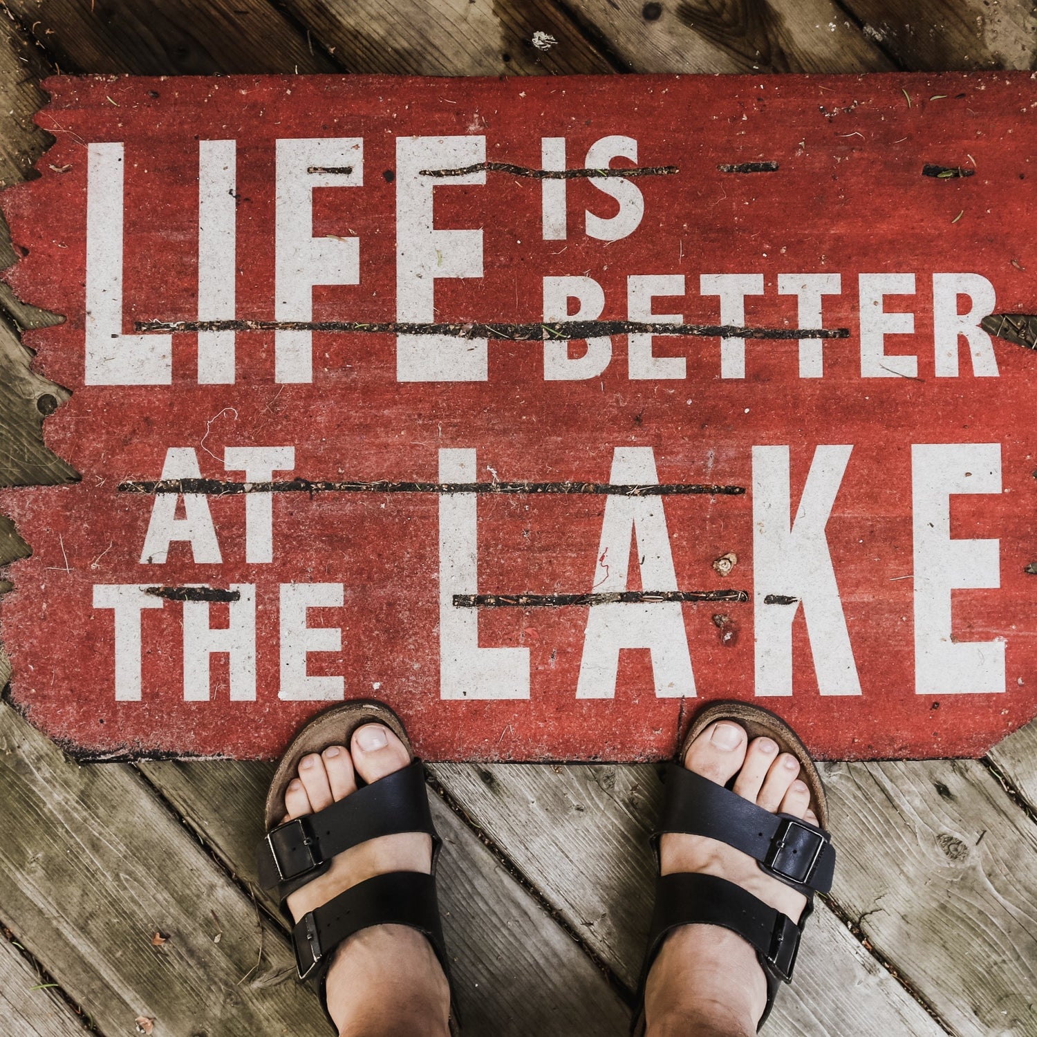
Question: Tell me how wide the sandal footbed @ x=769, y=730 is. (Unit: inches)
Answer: Roughly 3.5 inches.

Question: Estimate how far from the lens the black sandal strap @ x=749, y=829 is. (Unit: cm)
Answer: It's 60.7 centimetres away.

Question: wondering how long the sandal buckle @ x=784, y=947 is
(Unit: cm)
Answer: My estimate is 3.9 centimetres.

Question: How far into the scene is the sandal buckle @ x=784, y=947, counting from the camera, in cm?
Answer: Around 59.5 centimetres.

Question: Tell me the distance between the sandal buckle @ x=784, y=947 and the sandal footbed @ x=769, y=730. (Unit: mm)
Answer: Just about 126 millimetres.

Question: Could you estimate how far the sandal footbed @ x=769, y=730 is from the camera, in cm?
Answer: 60.7 centimetres, roughly.

